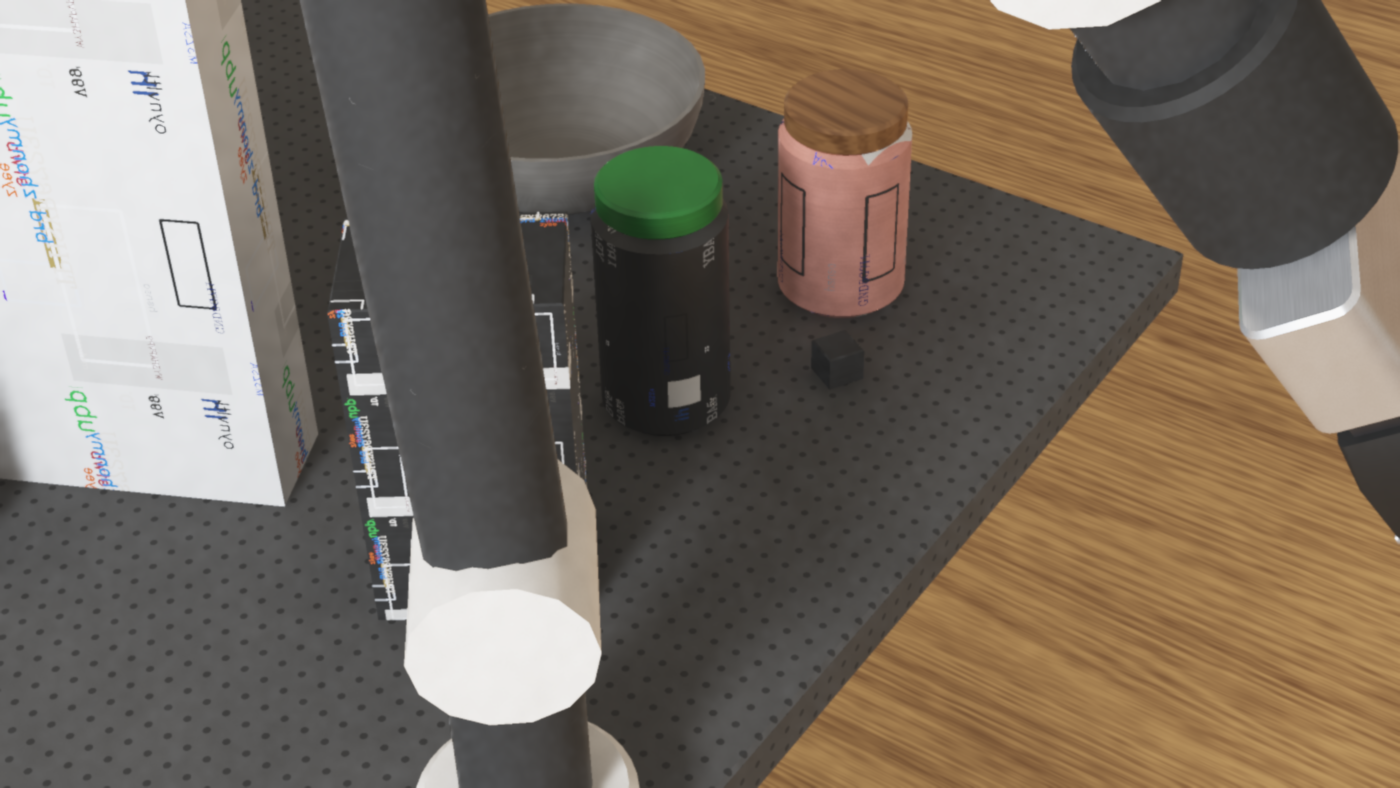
### width of the jar at (662, 289) (inches)? Use a full sentence.
Side to side, the width of the jar at (662, 289) is about 2.5 inches.

### How far back from the lens is the jar at (662, 289) (inches)? Use a full sentence.
Judging by eye, the jar at (662, 289) is 38.3 inches from the camera.

### Figure out the length of the jar at (662, 289). Measure in inches. Use a full sentence.
The real-world length of the jar at (662, 289) comes to approximately 5.7 inches.

